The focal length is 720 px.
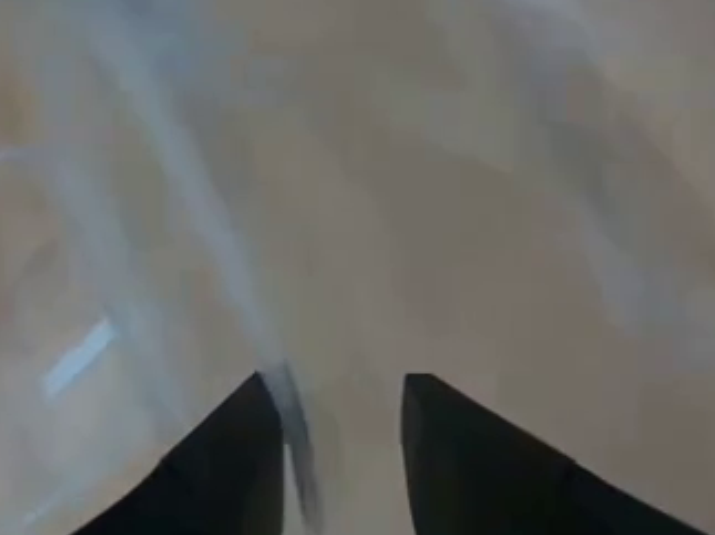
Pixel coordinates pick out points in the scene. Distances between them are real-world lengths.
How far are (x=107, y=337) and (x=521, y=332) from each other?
0.203 meters

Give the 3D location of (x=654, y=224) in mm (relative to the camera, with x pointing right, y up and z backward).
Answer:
(102, 15, -258)

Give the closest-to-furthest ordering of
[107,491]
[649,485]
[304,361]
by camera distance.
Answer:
1. [649,485]
2. [304,361]
3. [107,491]

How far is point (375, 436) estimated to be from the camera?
0.941 ft

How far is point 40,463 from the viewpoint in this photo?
0.358 metres

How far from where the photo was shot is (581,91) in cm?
27.5

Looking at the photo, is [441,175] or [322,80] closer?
[441,175]

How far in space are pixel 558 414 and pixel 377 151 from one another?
0.127 metres

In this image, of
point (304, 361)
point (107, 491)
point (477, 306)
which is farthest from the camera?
point (107, 491)

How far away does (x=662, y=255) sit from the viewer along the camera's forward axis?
0.255 meters

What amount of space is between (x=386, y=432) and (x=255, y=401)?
0.200 metres

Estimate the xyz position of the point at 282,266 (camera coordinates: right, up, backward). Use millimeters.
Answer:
(-34, 0, -316)

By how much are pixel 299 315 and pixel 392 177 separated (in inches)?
2.76

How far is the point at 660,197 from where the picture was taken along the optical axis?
259 millimetres

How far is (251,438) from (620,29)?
24.5 centimetres

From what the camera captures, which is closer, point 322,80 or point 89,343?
point 322,80

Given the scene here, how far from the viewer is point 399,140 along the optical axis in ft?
0.991

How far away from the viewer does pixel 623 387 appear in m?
0.254

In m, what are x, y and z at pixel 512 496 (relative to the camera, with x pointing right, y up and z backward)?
(0.015, -0.022, -0.071)

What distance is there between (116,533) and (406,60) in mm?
274

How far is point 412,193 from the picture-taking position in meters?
0.296

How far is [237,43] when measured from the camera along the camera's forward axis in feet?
1.132

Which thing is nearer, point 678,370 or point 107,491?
point 678,370
